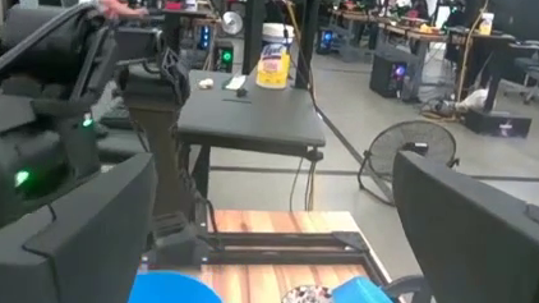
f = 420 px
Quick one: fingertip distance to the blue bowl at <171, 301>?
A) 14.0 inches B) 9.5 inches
A
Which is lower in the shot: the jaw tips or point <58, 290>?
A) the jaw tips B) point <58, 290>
B
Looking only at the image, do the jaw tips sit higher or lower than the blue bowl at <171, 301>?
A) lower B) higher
B
